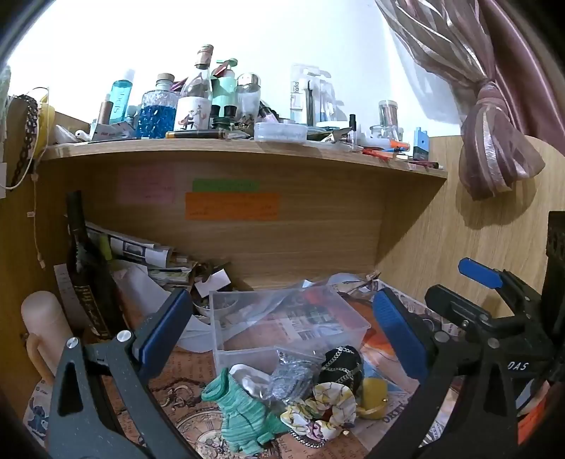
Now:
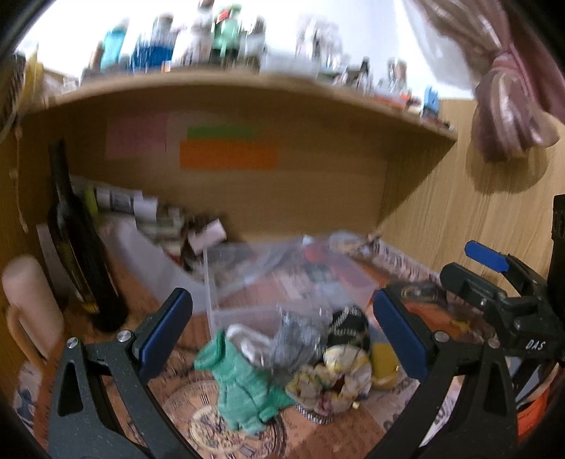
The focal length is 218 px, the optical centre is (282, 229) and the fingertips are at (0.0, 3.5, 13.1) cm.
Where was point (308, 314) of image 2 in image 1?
[303, 354]
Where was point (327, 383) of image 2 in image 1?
[316, 413]
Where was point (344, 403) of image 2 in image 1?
[333, 430]
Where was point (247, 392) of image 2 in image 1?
[246, 419]
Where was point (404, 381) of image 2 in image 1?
[393, 412]
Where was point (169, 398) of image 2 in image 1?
[178, 424]
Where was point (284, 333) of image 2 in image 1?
[280, 371]
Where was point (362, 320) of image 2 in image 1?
[355, 357]
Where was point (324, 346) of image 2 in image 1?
[315, 382]
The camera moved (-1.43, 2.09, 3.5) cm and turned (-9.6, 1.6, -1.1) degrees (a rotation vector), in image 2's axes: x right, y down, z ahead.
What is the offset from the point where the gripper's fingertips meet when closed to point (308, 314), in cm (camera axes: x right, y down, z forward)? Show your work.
In image 1: (303, 354)
Lens distortion: large, but it mostly cancels out here
Without the rotation = (303, 354) rotated by (9.6, -1.6, 1.1) degrees = (294, 309)
Shift in x = 294 − 308 = -14 px
Pixels from centre = 294 − 282 = 12 px
Depth = (focal length × move right − pixels from centre × move ahead) / shift = (218 × (-1.43) − 12 × 3.5) / (-14) = (-311.74 − 42) / (-14) = -353.74 / (-14) = 25.3 cm
Right of the camera ≈ 3.2 cm
Down from the camera ≈ 10.5 cm
From the fingertips = (right, down, depth) − fingertips = (3.2, 10.5, 25.3) − (0.0, 3.5, 13.1) = (3.2, 7.0, 12.2) cm
Between the fingers? no
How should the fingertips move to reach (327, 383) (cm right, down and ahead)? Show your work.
In image 1: (316, 413)
Lens distortion: too large to triangulate
Estimated depth ≈ 16.3 cm
Right of the camera ≈ 4.2 cm
Down from the camera ≈ 14.4 cm
From the fingertips = (right, down, depth) − fingertips = (4.2, 14.4, 16.3) − (0.0, 3.5, 13.1) = (4.2, 10.9, 3.2) cm
Between the fingers? no
